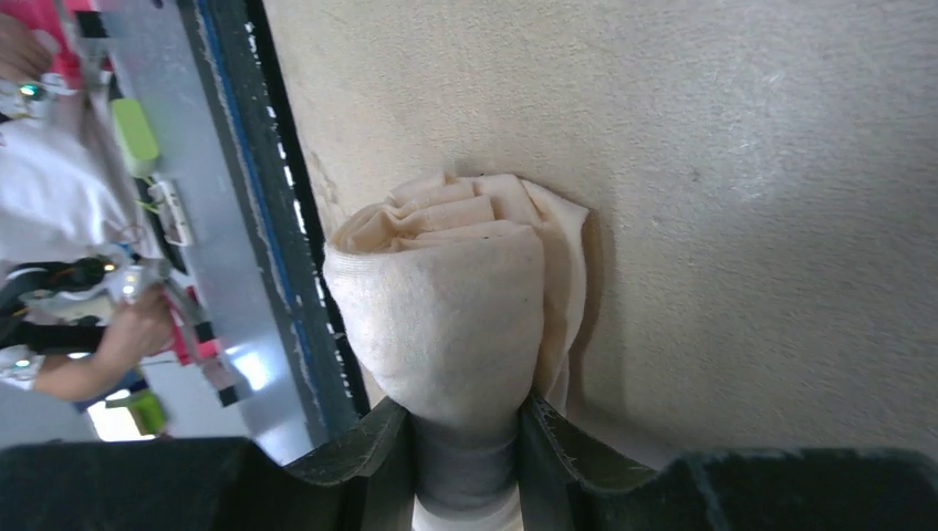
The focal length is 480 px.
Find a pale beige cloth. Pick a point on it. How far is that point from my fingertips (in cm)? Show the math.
Where the fingertips would meet: at (469, 390), depth ~ 14.6 cm
Pale beige cloth: at (454, 271), depth ~ 10.1 cm
Ahead = object depth - fingertip depth = 10.1 - 14.6 = -4.5 cm
Right of the fingertips ~ -0.3 cm
Down from the fingertips ~ -3.6 cm
Distance = sqrt(ahead**2 + right**2 + down**2) = sqrt((-4.5)**2 + (-0.3)**2 + (-3.6)**2) = 5.8 cm
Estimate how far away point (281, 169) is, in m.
0.268
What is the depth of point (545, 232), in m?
0.117
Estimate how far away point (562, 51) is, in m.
0.105
